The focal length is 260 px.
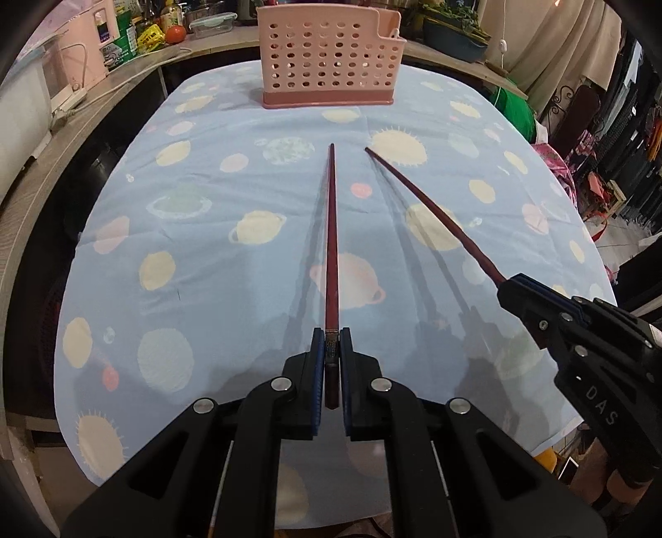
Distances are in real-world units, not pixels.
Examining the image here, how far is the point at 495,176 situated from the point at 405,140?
0.120m

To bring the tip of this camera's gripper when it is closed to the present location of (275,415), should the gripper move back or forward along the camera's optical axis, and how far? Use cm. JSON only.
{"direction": "back", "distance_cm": 6.6}

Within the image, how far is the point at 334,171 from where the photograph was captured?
22.3 centimetres

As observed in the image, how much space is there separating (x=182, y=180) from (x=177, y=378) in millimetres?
183

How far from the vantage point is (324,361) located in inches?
3.95

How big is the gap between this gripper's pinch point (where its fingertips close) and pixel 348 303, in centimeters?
4.0

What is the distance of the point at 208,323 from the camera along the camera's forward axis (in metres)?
0.153

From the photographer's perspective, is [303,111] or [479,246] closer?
[479,246]

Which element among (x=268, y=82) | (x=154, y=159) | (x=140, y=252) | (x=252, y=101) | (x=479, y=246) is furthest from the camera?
(x=252, y=101)

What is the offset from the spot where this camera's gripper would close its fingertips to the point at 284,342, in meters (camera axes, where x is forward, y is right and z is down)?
(0.022, -0.029, 0.012)

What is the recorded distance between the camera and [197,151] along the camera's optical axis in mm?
231

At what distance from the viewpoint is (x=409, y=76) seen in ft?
1.282

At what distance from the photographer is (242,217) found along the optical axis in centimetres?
19.3

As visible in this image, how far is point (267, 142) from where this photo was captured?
241mm

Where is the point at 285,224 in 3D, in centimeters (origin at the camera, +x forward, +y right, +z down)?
(19.3, -3.6, -3.4)

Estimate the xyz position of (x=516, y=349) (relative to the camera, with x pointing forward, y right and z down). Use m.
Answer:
(0.157, 0.148, 0.065)

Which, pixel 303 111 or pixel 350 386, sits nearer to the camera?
pixel 350 386

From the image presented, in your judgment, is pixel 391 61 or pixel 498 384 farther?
pixel 391 61

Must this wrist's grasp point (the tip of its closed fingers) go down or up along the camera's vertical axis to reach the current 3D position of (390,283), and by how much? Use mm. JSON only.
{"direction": "up", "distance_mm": 24}

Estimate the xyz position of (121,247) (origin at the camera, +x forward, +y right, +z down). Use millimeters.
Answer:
(171, -189, -19)

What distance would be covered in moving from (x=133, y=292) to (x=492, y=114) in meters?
0.618

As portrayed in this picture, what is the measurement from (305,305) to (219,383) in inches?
3.00

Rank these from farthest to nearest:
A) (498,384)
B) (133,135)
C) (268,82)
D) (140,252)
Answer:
(133,135)
(268,82)
(140,252)
(498,384)

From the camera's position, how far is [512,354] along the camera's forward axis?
6.13 inches

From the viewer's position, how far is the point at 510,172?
260 millimetres

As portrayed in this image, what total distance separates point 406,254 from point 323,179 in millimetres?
99

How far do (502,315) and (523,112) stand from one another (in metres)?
1.029
